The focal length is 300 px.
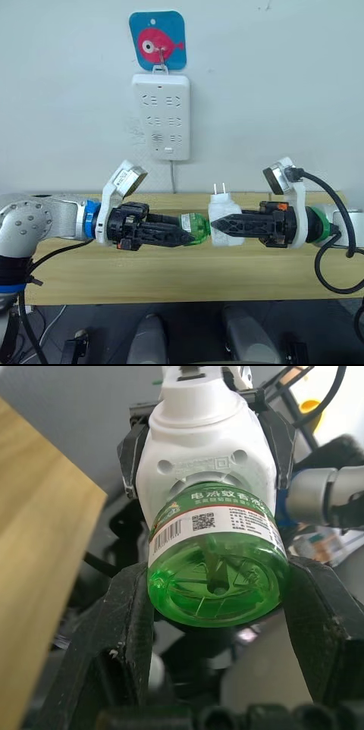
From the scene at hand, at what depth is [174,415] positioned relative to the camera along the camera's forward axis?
0.344 ft

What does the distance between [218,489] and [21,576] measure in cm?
36.2

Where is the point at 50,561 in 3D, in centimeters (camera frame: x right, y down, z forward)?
(-18.5, 2.0, 43.0)

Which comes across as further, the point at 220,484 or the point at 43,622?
the point at 43,622

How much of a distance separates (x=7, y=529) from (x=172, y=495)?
357mm

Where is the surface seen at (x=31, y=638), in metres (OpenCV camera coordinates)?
(-0.174, 0.105, 0.352)

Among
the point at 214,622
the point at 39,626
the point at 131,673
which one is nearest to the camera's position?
the point at 131,673

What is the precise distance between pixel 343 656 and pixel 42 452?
57.1 cm

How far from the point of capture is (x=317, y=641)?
68 millimetres

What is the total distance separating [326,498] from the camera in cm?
29.9

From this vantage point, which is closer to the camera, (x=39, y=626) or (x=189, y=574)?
(x=189, y=574)

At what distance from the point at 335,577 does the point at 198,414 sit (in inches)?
2.69

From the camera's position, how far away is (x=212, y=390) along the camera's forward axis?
100 mm

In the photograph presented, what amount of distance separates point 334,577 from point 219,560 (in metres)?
0.03

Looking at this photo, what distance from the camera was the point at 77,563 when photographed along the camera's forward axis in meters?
0.47

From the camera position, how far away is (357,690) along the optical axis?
0.202 ft

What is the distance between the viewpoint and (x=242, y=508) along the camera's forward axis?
8.2 cm

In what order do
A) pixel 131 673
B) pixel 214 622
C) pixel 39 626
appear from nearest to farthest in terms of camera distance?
pixel 131 673
pixel 214 622
pixel 39 626

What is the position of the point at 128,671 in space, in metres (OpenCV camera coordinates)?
(-0.011, 0.025, 0.062)

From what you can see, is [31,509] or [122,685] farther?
[31,509]

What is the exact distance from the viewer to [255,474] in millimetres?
109

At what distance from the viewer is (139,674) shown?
2.72 inches
